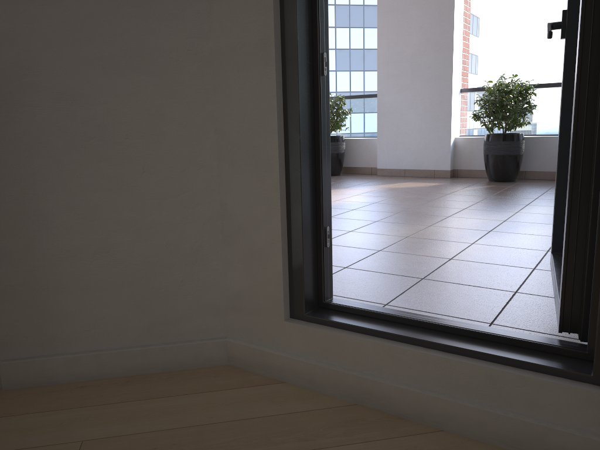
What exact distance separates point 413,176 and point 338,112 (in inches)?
52.3

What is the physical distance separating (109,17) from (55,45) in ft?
0.57

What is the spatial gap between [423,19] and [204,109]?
18.1ft

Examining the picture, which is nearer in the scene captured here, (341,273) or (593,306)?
(593,306)

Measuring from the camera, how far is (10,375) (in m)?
1.65

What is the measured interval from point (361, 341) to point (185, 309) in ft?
2.02

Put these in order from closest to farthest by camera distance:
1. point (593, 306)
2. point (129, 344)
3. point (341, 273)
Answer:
1. point (593, 306)
2. point (129, 344)
3. point (341, 273)

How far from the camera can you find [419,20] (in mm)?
6388

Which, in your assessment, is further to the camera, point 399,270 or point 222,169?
point 399,270

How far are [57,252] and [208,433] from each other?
2.41ft

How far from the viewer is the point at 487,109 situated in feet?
19.1

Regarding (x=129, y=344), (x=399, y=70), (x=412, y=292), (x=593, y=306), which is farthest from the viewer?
(x=399, y=70)

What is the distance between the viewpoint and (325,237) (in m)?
1.66

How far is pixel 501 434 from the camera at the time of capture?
1.28 meters

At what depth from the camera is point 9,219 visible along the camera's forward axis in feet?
5.17

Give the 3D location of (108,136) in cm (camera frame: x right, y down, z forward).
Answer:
(-59, -27, 159)

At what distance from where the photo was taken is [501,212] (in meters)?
4.01

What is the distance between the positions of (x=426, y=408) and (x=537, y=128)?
564 centimetres

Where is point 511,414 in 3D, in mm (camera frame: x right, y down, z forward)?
(516, 462, 1266)

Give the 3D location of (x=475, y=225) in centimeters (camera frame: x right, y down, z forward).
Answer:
(119, 1, 352)

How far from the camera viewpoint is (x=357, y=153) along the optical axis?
24.1ft

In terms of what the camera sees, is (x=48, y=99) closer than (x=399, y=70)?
Yes

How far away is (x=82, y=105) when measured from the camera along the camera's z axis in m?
1.56
